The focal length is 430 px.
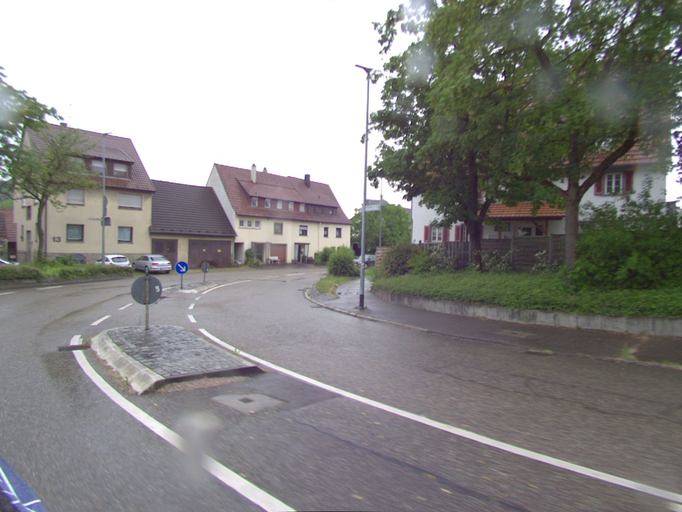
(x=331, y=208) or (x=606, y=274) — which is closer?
(x=606, y=274)

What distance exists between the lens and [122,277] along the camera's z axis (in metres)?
25.8

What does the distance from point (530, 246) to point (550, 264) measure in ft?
4.44

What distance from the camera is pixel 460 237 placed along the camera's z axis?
976 inches

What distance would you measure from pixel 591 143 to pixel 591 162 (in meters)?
2.56

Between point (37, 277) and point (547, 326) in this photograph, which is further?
point (37, 277)

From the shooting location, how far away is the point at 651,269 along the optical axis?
985cm

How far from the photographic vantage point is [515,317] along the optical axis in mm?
11406

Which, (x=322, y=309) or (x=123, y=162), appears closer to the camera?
(x=322, y=309)

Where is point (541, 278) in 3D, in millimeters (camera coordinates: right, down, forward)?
(6232, 675, 13378)

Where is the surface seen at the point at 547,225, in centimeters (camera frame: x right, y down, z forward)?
(1007, -145, 2092)

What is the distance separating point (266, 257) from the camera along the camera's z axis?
4704 cm

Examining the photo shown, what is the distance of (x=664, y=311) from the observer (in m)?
9.19

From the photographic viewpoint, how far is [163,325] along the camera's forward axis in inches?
413

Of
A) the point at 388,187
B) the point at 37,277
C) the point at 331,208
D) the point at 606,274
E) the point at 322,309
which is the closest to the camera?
the point at 606,274

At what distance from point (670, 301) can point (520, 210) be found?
527 inches

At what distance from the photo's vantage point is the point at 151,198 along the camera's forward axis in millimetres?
37762

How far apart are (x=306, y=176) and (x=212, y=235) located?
1846 cm

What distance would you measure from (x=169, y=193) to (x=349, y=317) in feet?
114

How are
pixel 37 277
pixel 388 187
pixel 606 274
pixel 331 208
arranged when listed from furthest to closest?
1. pixel 331 208
2. pixel 37 277
3. pixel 388 187
4. pixel 606 274

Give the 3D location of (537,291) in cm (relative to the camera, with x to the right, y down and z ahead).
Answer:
(520, 90, 1137)

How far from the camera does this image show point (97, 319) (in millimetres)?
10989

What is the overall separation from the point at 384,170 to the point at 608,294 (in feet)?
38.6
